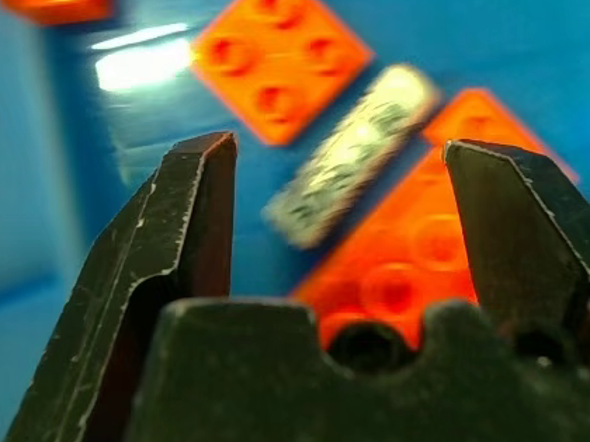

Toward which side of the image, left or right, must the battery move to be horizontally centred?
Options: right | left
left
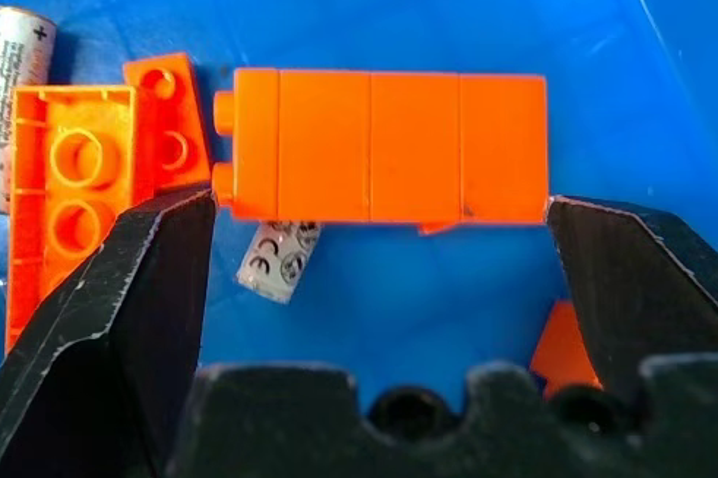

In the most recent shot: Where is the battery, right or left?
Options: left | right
left
